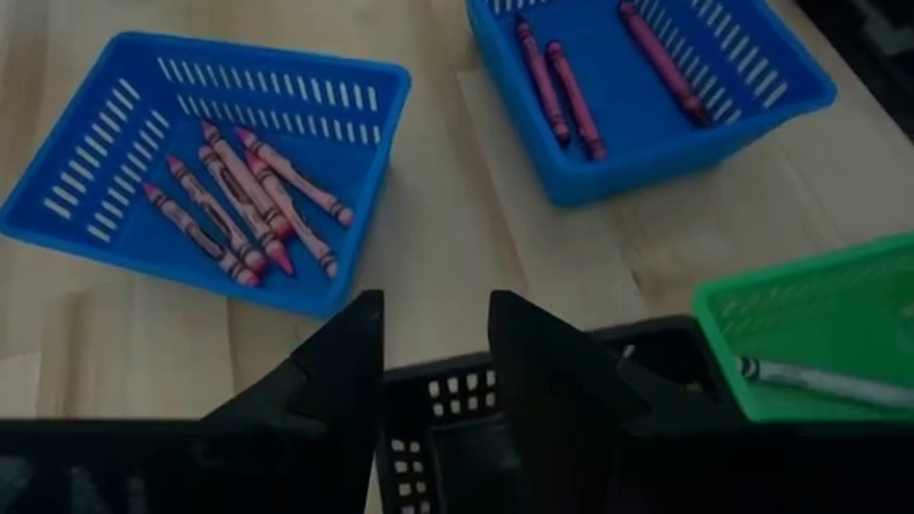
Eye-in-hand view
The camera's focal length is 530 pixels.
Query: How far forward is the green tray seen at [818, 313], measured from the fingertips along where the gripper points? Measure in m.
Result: Roughly 0.088 m ahead of the tips.
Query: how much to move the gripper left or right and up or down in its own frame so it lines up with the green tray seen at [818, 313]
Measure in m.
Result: Move 0.158 m right and 0.049 m down.
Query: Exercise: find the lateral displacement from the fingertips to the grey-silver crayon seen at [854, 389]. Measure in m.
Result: 0.163 m right, more or less.
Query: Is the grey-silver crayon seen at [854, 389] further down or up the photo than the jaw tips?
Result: The grey-silver crayon seen at [854, 389] is further down in the photo.
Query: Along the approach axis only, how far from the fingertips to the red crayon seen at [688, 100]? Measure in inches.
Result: About 6.7 in along the axis.
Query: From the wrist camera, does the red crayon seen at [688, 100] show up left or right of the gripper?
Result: Right, judging by the image.
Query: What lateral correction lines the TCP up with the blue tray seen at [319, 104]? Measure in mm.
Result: 48 mm left, approximately.
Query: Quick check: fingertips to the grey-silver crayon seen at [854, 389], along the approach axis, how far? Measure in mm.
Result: Approximately 69 mm.
